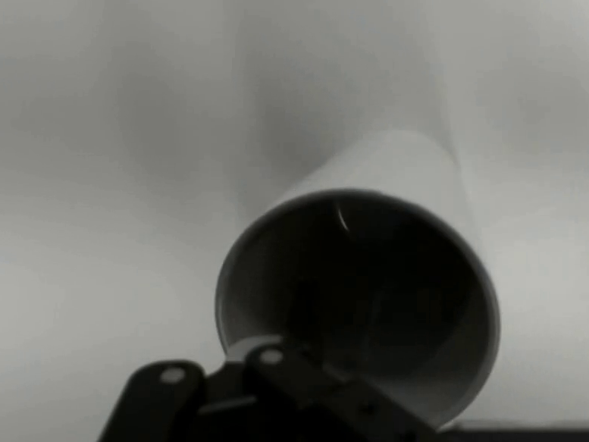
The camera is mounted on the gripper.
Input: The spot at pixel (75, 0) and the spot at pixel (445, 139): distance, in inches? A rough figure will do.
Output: Approximately 7 inches.
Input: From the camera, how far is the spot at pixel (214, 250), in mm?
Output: Approximately 316 millimetres.
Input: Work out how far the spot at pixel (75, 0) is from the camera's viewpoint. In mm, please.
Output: Approximately 286 millimetres.
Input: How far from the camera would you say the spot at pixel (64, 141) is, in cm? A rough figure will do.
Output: Approximately 31 centimetres.
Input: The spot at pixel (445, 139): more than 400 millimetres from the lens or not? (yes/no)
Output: No.
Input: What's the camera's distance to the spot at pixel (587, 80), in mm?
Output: Approximately 239 millimetres.
